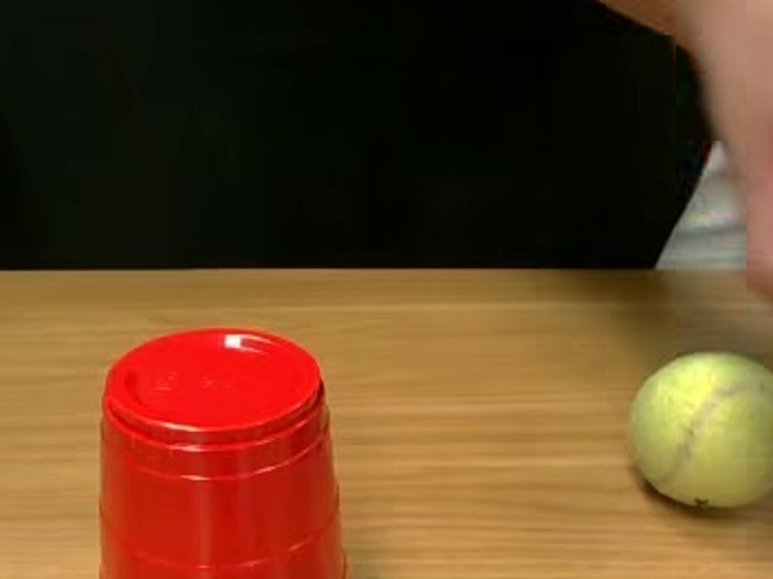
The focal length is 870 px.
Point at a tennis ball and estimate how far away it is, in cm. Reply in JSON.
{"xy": [712, 428], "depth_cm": 34.4}
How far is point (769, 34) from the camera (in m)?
0.28
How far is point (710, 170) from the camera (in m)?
0.63
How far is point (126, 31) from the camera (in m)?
0.61
